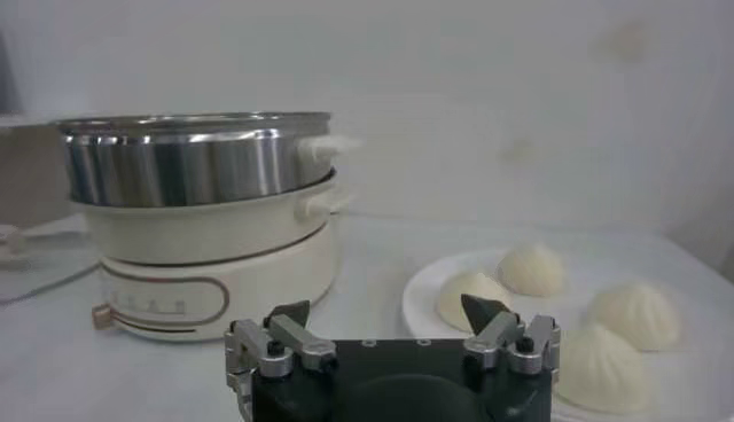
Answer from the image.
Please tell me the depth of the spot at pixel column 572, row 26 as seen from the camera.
60.7 centimeters
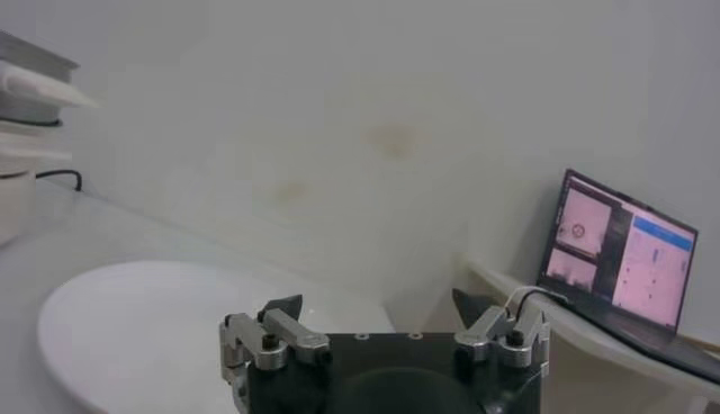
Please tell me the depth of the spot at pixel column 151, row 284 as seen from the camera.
43.4 centimeters
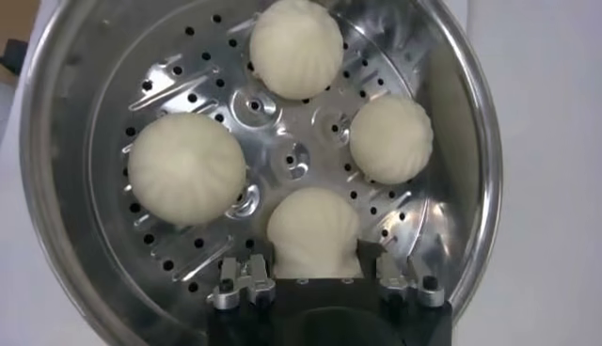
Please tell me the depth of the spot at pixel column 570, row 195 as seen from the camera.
45.5 centimeters
